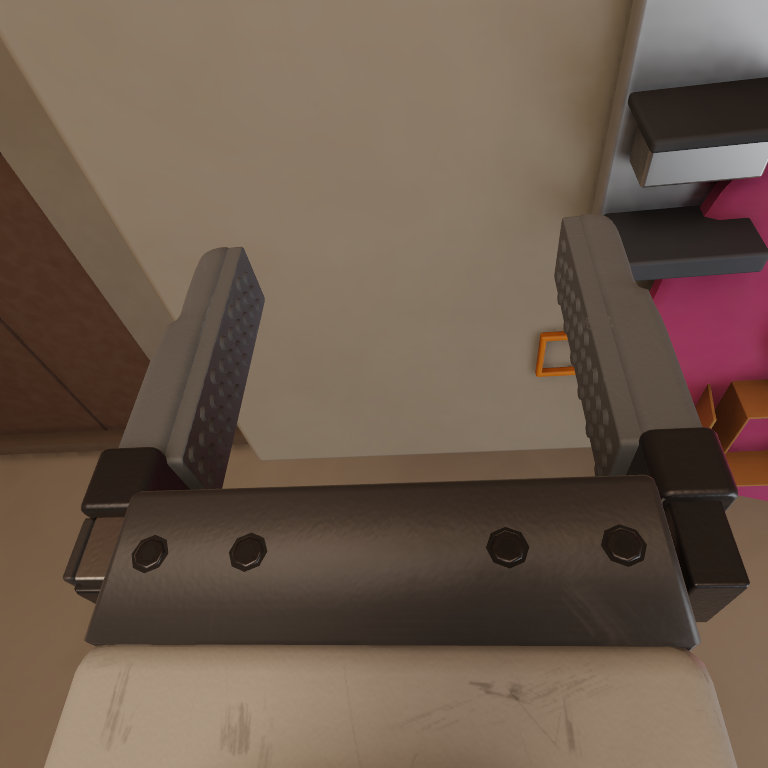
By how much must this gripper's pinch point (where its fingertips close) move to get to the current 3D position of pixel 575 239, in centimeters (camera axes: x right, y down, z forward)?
(3.4, -0.1, -1.6)

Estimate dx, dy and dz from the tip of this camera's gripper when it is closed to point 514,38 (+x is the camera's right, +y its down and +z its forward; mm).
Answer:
(86, -211, 260)

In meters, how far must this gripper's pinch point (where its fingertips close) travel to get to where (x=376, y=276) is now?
0.444

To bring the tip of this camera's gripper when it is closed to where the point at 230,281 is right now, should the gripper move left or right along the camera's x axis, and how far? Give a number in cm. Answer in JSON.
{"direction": "left", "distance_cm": 3.6}

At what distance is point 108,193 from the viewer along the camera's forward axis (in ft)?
1.626

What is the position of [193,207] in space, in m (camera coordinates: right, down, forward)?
(-0.172, -0.159, 0.505)

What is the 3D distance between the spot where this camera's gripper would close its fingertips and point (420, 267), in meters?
0.436

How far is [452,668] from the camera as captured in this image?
58 mm

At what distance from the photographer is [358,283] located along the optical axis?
572 mm

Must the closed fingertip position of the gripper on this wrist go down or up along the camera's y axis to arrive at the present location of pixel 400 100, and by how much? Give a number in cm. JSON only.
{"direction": "up", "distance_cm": 18.6}

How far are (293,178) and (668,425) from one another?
0.452 m

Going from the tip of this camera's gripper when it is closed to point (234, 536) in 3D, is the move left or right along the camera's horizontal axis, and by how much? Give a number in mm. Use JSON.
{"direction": "left", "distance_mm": 23}

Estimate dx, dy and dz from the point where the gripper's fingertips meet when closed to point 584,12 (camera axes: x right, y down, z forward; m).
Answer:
(0.130, -0.220, 0.247)

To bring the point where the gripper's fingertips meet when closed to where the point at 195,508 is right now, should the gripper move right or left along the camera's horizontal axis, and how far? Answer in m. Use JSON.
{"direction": "left", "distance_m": 0.029}

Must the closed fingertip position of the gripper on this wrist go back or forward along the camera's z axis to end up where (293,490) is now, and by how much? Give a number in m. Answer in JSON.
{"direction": "back", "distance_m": 0.053}

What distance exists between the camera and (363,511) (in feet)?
0.231

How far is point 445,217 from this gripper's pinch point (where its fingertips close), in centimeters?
40.1

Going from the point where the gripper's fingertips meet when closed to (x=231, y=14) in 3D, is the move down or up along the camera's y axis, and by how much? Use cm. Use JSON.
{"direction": "up", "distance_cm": 22.3}

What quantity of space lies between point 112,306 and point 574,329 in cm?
182.0

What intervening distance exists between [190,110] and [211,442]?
16.38 inches
